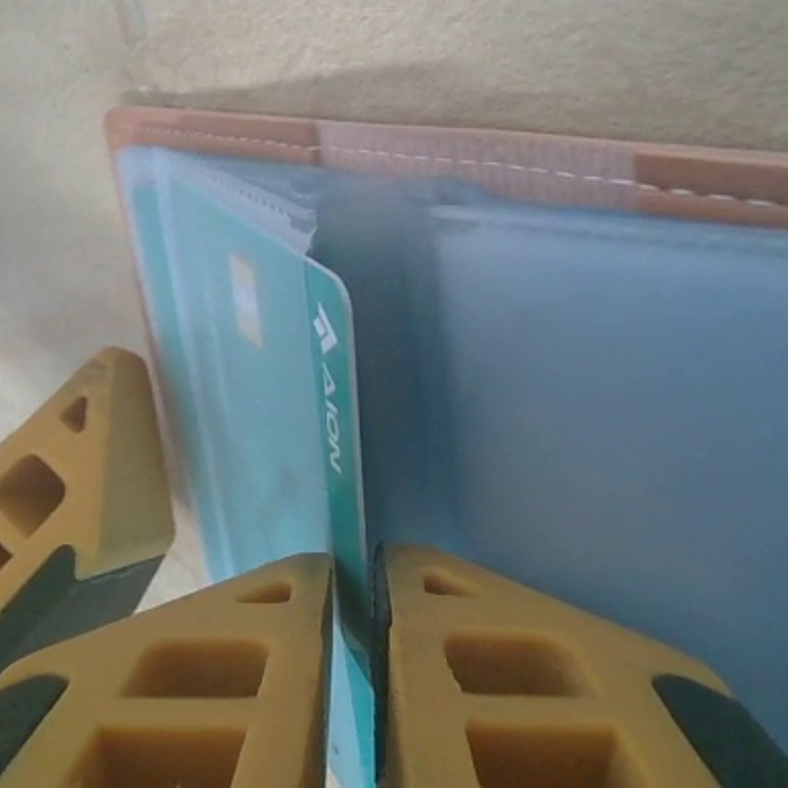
**Between the card holder located at (x=685, y=464) and the image centre, which has the larger pixel x-coordinate, the centre or the object?**
The object.

**In a 1x2 grid whose cells are indexed by increasing x, which cell contains the card holder located at (x=685, y=464), column 0 or column 1?**
Column 1.

